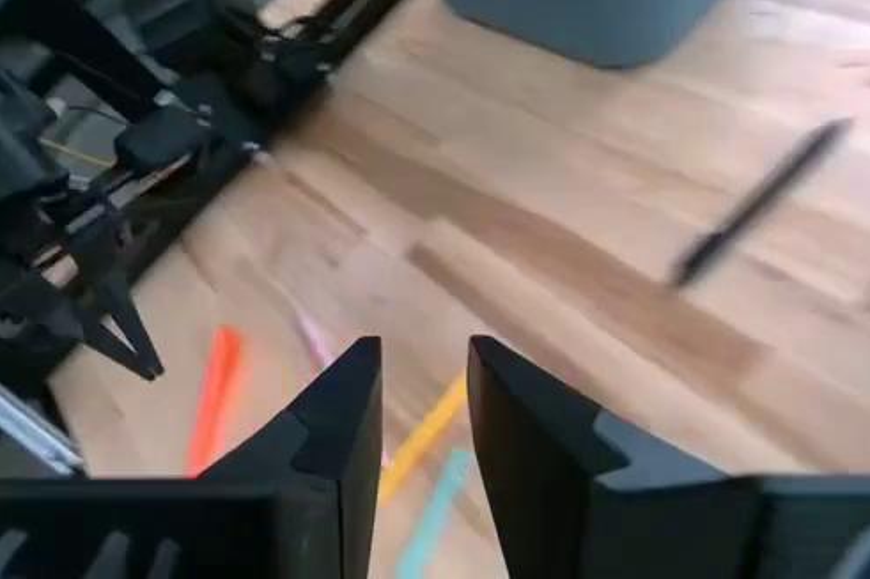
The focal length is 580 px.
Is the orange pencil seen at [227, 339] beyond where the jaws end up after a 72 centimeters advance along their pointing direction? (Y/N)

N

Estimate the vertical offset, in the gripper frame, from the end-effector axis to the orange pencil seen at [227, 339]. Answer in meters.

0.175 meters down

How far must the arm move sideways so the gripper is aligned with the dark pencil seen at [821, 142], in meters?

0.263 meters to the right

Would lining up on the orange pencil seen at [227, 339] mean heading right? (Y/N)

N

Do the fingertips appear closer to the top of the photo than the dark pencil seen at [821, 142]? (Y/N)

N

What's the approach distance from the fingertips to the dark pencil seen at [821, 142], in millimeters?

approx. 259 millimeters

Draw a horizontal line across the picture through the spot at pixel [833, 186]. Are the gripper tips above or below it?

below

